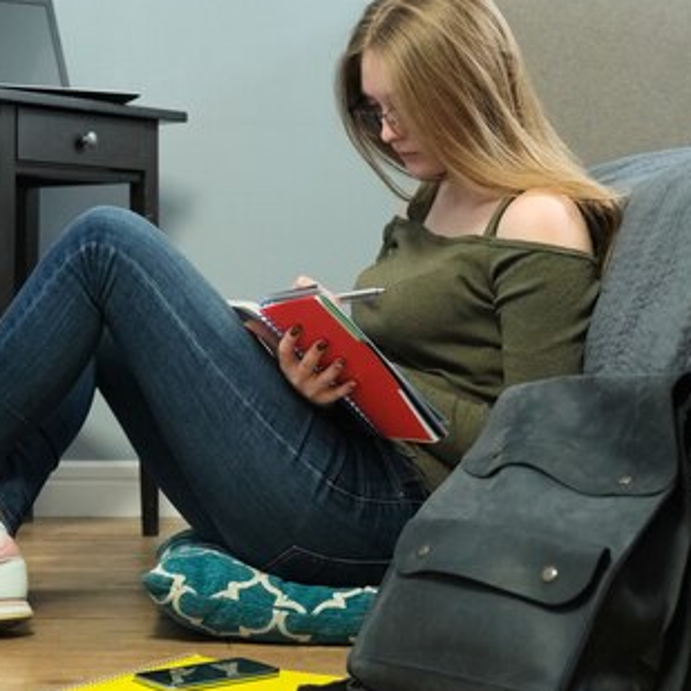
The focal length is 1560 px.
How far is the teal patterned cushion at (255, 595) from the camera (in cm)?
172.9
